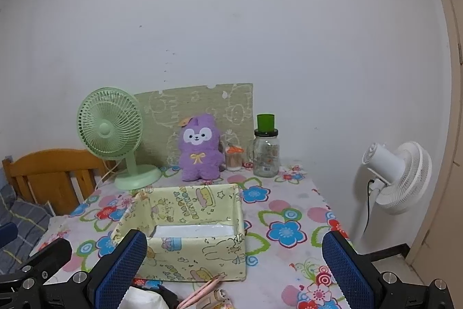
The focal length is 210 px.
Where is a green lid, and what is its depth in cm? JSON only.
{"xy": [265, 121], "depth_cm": 58.6}
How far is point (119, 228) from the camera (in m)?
0.285
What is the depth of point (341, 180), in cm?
80.6
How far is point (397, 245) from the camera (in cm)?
101.0
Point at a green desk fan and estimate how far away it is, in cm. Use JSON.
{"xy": [110, 121], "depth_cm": 48.7}
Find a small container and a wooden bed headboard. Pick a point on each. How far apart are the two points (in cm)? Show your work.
Small container: at (267, 144), depth ≈ 60.7 cm
Wooden bed headboard: at (53, 183), depth ≈ 76.9 cm
Difference in the image plane ≈ 100.5 cm
Depth difference = 76.9 - 60.7 = 16.2 cm
Distance = √(difference in the image plane² + depth difference²) = √(100.5² + 16.2²) = 101.8 cm
